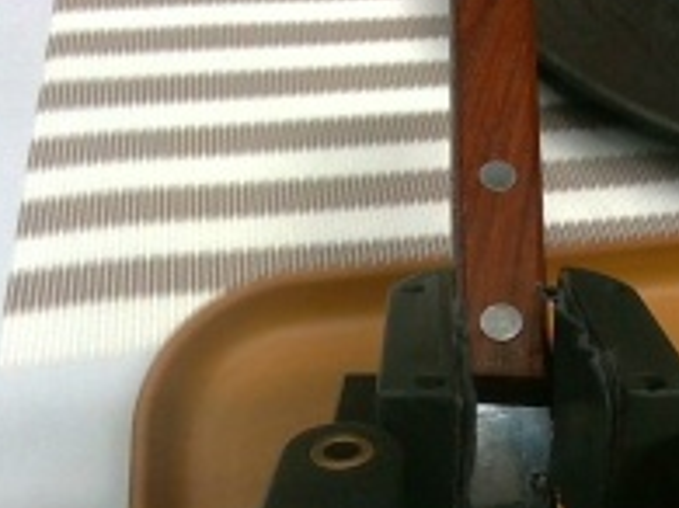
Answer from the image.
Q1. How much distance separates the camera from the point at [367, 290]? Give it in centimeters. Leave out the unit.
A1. 17.1

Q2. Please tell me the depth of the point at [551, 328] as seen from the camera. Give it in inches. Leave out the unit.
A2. 4.1

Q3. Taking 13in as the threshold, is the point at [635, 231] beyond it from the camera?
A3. no

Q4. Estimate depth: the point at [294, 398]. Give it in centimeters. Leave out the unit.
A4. 16.1

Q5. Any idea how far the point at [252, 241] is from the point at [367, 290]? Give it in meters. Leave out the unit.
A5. 0.037

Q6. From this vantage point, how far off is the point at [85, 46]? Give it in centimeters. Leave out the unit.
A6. 24.3

